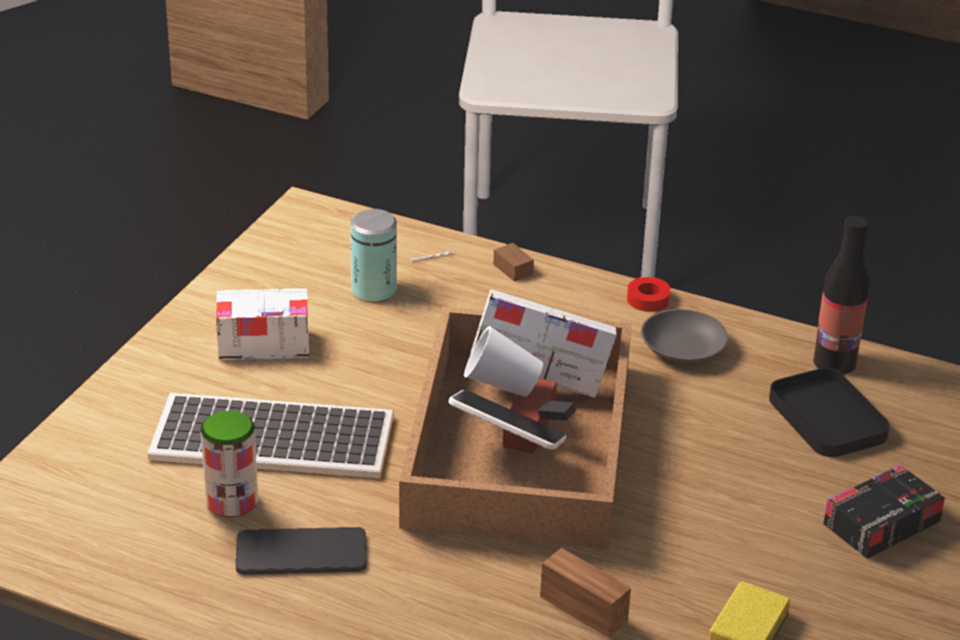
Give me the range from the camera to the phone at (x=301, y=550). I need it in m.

2.41

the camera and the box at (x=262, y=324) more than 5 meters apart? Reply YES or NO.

NO.

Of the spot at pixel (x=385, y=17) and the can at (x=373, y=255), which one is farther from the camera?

spot at pixel (x=385, y=17)

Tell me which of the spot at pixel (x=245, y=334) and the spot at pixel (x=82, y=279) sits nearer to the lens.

spot at pixel (x=245, y=334)

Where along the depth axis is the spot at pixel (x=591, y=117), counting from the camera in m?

3.98

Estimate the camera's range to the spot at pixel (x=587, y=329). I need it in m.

2.63

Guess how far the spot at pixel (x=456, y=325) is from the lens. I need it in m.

2.73

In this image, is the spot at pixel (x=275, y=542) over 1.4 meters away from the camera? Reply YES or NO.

YES.

